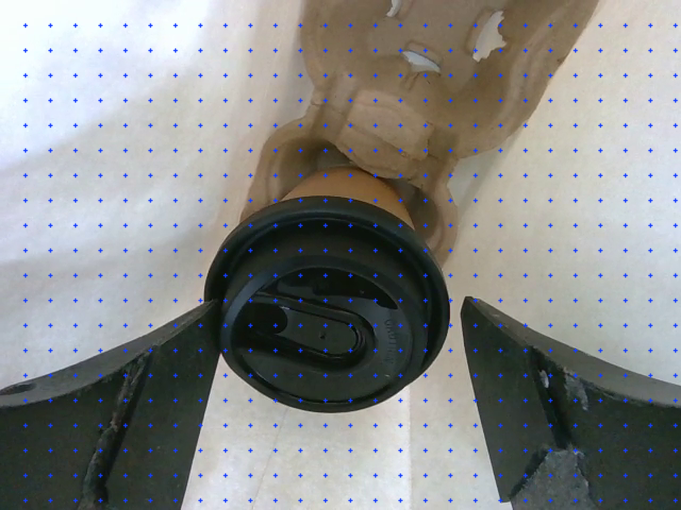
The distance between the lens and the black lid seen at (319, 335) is 14.0 centimeters.
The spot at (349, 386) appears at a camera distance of 14.5 centimeters.
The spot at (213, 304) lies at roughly 13.7 centimeters from the camera.
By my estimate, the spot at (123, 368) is 8.4 centimeters from the camera.
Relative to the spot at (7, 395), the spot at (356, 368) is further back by 7.3 centimeters.
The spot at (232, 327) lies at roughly 13.4 centimeters from the camera.
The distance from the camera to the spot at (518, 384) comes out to 10.0 centimeters.
